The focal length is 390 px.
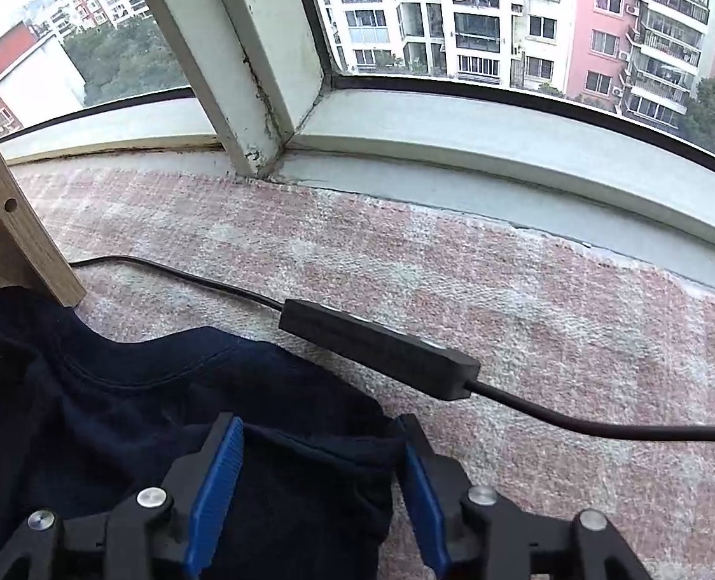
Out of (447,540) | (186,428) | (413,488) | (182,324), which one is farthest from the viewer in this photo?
(182,324)

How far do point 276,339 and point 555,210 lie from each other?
15.1 centimetres

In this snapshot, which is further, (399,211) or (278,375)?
(399,211)

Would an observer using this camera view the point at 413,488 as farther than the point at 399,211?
No

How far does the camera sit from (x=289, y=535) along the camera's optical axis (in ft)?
0.36

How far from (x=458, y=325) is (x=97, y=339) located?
6.91 inches

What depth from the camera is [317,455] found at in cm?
11.5

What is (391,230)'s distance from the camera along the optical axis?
188mm

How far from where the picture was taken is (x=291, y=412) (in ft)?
0.47

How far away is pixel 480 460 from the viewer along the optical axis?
0.13 m

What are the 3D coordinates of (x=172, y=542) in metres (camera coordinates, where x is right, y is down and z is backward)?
(-0.035, 0.050, -0.058)

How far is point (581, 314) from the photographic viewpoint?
0.15m

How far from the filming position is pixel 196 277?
0.19m

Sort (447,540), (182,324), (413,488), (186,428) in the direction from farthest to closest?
(182,324) > (186,428) > (413,488) > (447,540)

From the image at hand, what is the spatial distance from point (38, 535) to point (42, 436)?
0.12 m

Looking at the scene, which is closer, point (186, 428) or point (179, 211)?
point (186, 428)

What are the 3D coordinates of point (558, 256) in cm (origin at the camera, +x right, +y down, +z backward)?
(9.3, -1.6, -16.3)

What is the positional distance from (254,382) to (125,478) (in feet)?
0.23

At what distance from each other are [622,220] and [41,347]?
316 millimetres

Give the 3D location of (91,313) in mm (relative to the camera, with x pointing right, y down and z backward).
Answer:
(-161, 12, -197)

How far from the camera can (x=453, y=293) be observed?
0.17 m

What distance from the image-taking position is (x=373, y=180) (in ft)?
0.68

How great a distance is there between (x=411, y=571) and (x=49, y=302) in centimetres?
23.0
